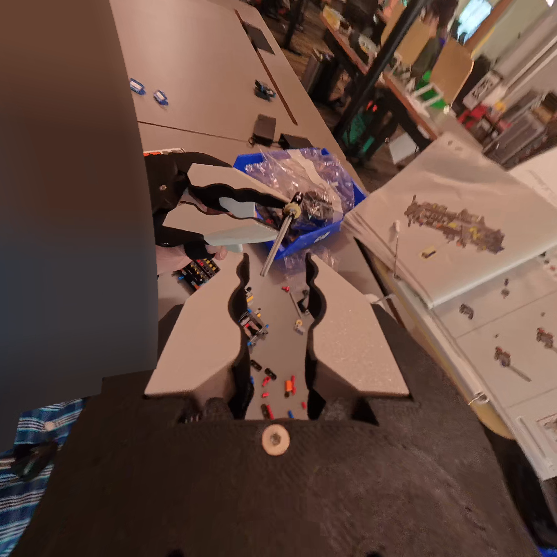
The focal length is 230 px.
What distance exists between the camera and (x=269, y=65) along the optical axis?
1.004 metres

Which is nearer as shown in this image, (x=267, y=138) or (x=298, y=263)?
(x=298, y=263)

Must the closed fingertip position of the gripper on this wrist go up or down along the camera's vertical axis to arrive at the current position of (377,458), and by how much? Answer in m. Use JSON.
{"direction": "down", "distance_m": 0.051}

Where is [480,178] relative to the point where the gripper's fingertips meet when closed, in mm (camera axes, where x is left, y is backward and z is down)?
(-300, -195, -133)

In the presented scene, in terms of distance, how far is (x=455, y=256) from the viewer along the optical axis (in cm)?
32.9

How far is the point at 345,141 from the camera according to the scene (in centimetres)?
249.5

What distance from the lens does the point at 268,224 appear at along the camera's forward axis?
18.6 cm

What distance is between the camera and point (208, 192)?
0.211 metres

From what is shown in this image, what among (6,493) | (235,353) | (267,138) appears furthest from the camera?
(267,138)

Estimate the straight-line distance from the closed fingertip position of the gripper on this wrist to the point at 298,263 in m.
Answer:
0.379

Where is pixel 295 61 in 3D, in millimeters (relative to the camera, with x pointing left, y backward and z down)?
(-241, -3321, -3077)

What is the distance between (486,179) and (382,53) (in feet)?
2.667

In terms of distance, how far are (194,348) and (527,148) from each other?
1.706m

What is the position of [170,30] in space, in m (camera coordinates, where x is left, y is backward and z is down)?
(0.374, -0.810, -0.861)

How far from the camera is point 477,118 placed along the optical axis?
10.520ft

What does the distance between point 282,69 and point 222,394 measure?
4.485 ft

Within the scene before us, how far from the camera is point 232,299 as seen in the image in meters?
0.095

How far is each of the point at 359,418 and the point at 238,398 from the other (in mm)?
326

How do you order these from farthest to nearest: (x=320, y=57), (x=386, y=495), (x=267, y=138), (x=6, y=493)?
(x=320, y=57) > (x=267, y=138) > (x=6, y=493) > (x=386, y=495)

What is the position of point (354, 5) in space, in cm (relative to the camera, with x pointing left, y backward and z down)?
(-122.9, -377.1, -439.9)

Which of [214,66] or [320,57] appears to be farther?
[320,57]

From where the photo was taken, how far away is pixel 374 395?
62 millimetres

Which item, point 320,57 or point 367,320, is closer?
point 367,320

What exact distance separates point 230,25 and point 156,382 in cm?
152.5

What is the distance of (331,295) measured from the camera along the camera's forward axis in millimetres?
97

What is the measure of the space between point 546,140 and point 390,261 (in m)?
3.217

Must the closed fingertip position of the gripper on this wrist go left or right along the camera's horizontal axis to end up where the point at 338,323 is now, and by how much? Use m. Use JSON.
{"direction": "right", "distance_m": 0.021}
